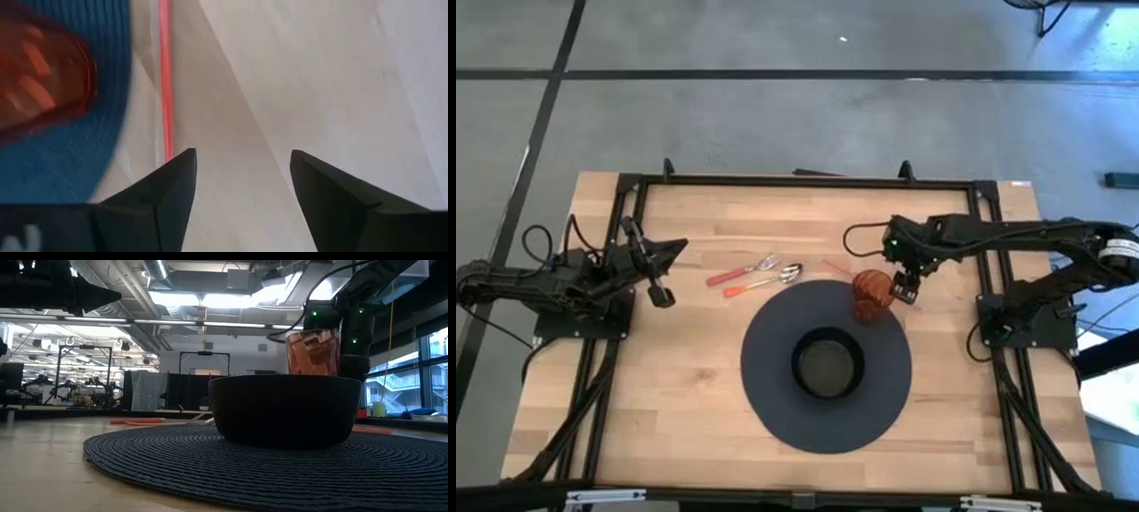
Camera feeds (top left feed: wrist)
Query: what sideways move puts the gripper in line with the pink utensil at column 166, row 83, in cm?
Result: left 4.7
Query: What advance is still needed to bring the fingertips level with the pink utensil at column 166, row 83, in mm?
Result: 48
